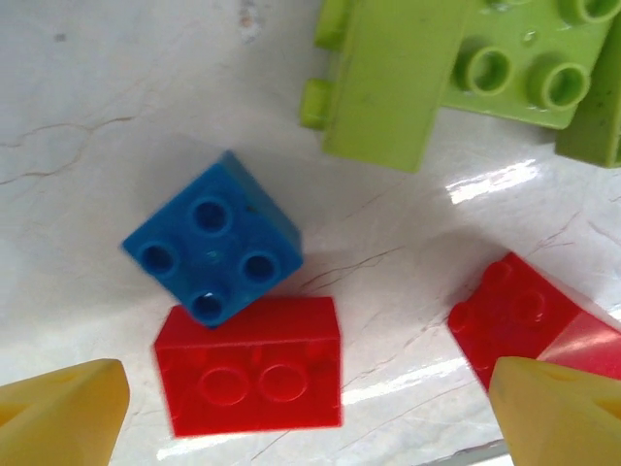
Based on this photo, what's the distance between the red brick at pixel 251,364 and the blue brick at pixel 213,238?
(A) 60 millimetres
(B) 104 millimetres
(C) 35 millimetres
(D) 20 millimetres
(C) 35 millimetres
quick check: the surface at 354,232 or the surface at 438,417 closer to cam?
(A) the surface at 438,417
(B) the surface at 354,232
(B) the surface at 354,232
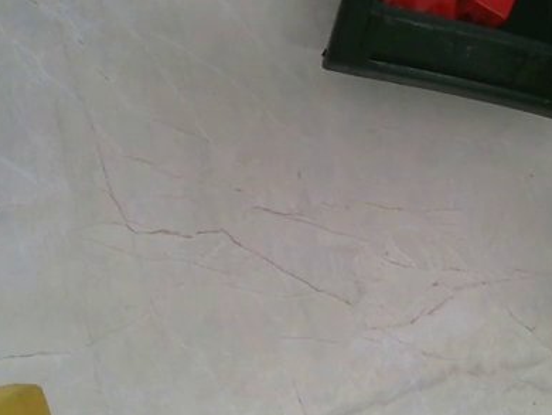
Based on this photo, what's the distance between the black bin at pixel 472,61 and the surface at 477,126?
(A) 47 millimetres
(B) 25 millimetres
(A) 47 millimetres
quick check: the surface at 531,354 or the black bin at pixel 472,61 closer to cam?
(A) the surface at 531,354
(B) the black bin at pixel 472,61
(B) the black bin at pixel 472,61
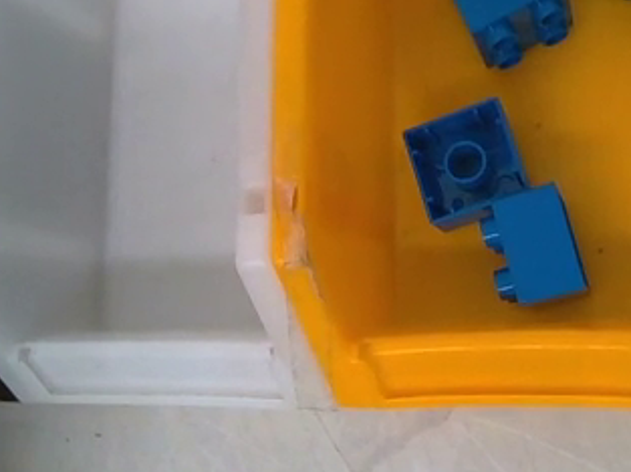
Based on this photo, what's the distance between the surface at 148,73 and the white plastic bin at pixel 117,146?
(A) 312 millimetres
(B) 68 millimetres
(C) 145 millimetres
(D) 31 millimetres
(D) 31 millimetres
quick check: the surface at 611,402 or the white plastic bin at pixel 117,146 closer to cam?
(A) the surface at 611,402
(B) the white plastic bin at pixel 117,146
(A) the surface at 611,402
